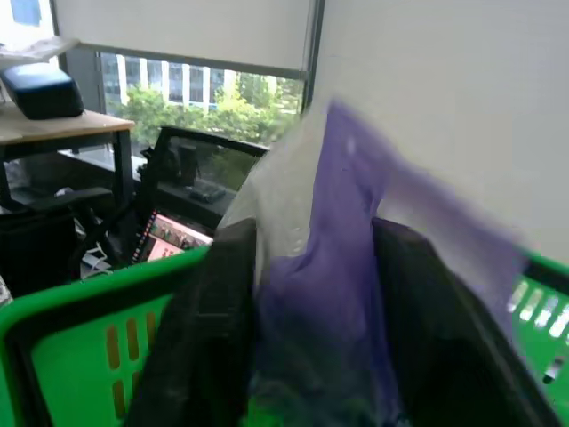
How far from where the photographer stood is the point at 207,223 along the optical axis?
2.561 ft

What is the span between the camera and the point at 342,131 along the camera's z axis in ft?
0.326

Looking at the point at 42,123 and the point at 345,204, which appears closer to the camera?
the point at 345,204

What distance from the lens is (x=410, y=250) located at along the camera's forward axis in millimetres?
72

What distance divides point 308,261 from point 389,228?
22 millimetres

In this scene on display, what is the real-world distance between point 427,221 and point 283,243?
52 mm

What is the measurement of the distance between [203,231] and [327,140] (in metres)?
0.731

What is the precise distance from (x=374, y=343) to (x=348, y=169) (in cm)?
4.4

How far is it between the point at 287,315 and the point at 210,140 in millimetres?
760

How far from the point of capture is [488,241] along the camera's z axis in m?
0.108

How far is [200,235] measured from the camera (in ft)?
2.557

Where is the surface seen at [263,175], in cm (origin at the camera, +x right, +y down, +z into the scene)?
(-0.6, -1.1, 10.0)

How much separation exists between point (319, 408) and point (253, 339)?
2.3cm

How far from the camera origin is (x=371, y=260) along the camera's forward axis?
0.082 metres

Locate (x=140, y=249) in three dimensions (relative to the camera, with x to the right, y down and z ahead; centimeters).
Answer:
(-35.9, 8.6, 86.8)

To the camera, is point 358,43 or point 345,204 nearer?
point 345,204

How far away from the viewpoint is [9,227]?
82.8 centimetres

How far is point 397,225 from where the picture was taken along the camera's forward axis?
84 millimetres

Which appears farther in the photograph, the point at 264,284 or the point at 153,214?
the point at 153,214

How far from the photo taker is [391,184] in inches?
4.05

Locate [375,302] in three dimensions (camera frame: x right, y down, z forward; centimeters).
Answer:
(2.0, 2.0, 7.9)
